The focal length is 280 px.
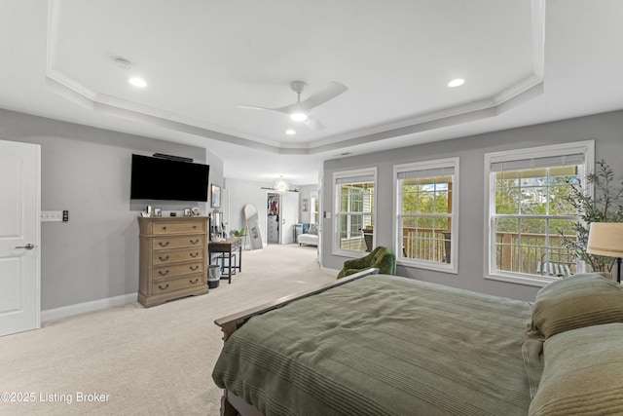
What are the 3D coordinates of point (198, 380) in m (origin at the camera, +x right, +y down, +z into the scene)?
(-0.87, 1.32, 2.17)

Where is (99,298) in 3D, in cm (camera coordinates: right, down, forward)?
(-277, 118, 369)

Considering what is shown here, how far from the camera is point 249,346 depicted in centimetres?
146

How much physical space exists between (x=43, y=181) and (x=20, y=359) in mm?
1922

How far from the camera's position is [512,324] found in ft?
5.34

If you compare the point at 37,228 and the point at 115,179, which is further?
the point at 115,179

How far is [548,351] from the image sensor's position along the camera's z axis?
112 cm

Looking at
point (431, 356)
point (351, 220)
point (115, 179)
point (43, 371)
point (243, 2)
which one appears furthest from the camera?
point (351, 220)

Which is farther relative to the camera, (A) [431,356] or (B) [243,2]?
(B) [243,2]

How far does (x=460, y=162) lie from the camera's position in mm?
4000

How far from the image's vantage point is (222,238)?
18.5ft

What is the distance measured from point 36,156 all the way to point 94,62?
1482 millimetres

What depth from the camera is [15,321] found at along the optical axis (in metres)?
2.93

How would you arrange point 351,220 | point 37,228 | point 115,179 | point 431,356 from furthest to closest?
point 351,220
point 115,179
point 37,228
point 431,356

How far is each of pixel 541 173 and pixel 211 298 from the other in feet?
15.4

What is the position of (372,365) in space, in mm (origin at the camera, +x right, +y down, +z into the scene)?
(254, 658, 1178)

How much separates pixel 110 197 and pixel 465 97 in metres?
4.58

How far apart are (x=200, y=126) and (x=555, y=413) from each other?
170 inches

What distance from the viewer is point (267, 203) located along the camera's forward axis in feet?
34.1

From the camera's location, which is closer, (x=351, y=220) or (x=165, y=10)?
(x=165, y=10)

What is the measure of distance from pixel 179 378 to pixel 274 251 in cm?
659

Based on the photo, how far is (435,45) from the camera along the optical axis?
2107 millimetres

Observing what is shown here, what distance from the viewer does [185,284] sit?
411 cm
